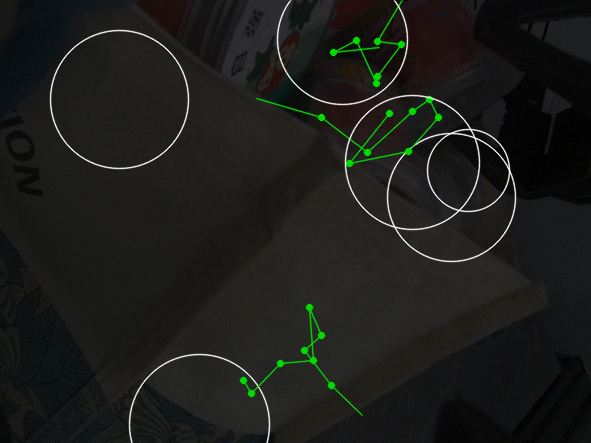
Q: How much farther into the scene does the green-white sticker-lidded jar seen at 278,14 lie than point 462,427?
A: Roughly 0.048 m
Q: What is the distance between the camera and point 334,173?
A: Roughly 0.120 m
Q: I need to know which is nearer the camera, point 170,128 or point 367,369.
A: Point 170,128
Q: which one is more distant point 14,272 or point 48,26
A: Point 14,272
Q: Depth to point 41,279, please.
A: Roughly 0.180 m
